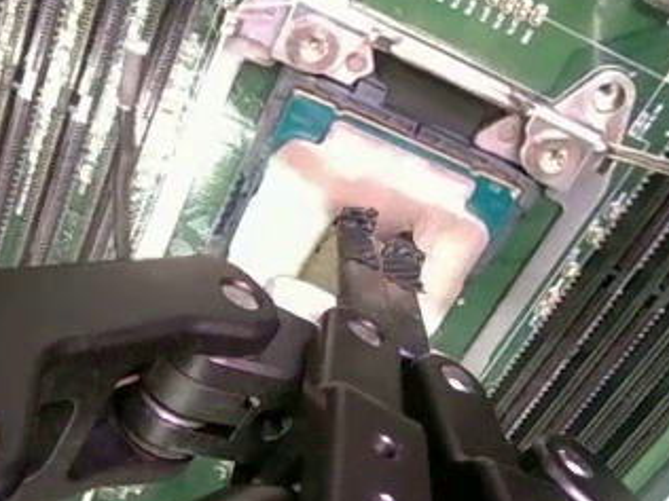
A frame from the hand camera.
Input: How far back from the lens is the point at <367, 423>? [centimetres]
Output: 9.3
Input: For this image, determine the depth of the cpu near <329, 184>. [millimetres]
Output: 153
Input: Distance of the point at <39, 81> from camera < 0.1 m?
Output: No.
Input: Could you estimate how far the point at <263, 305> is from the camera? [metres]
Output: 0.113
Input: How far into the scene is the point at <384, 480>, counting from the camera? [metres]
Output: 0.084
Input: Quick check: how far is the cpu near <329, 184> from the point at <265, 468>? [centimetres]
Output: 6.0
